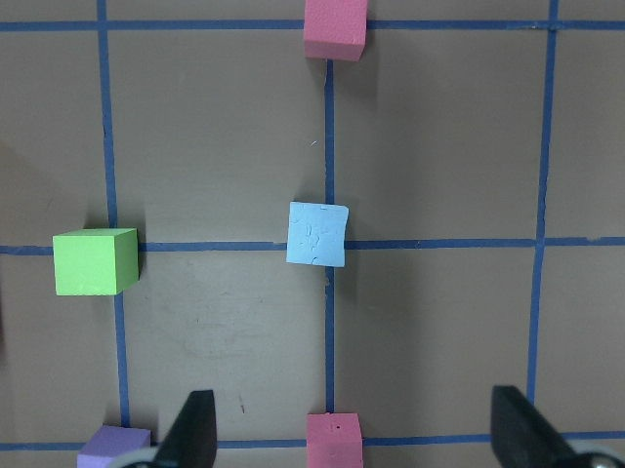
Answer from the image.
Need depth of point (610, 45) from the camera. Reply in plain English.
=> Maybe 49.2 centimeters.
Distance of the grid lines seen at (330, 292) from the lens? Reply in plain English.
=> Its depth is about 51.7 centimeters.
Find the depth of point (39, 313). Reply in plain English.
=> Around 51.2 centimeters.
